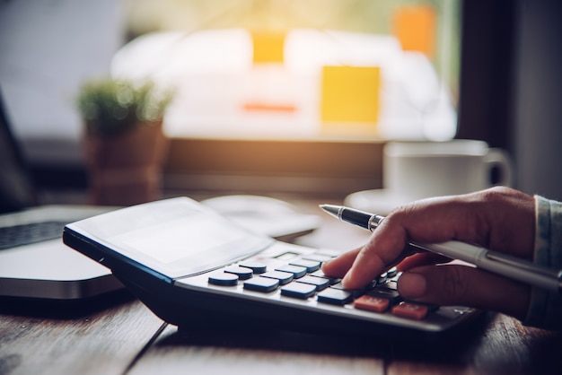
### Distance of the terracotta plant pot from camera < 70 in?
Yes

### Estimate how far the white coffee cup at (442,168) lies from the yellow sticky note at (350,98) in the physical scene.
Somewhere around 9.5 in.

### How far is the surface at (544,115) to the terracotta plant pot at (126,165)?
About 16.4 in apart.

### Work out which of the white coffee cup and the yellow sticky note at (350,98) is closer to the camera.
the white coffee cup

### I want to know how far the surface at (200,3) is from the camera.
39.0 in or so.

